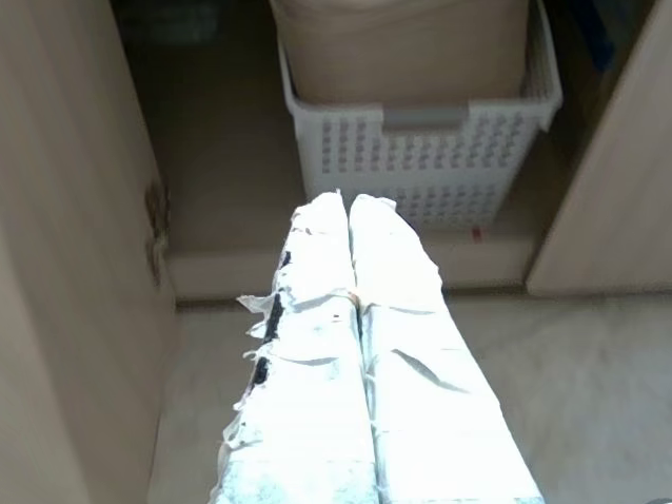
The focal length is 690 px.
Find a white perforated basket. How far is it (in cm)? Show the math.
Pixel: (421, 156)
Endpoints: (300, 157), (562, 93)
Size in the image = √((562 - 300)² + (157 - 93)²) = 270 px
Physical size ≈ 25.3 cm
Depth = focal length · physical size / size in the image = 690 · 25.3 / 270 = 64.7 cm
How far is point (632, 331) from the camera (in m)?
0.803
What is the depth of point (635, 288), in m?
0.778
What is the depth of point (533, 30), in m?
0.684
